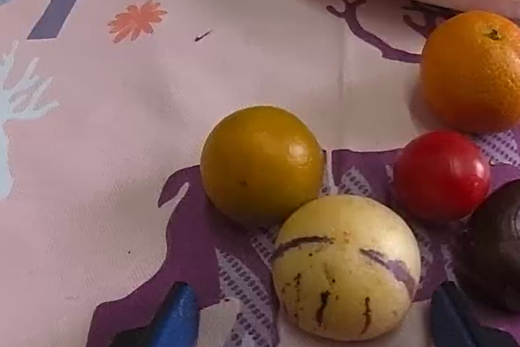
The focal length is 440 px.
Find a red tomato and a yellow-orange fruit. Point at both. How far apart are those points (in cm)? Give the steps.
Red tomato: at (441, 176), depth ≈ 12.3 cm
Yellow-orange fruit: at (261, 165), depth ≈ 11.7 cm
Offset across the image ≈ 5.2 cm
Depth offset = 12.3 - 11.7 = 0.6 cm
Total distance = √(offset across the image² + depth offset²) = √(5.2² + 0.6²) = 5.2 cm
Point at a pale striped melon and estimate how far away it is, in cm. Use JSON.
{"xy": [345, 277], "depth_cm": 10.1}
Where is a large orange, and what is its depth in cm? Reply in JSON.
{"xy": [481, 80], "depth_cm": 13.4}
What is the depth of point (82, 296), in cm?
12.6
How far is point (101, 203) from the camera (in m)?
0.146
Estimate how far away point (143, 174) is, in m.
0.152
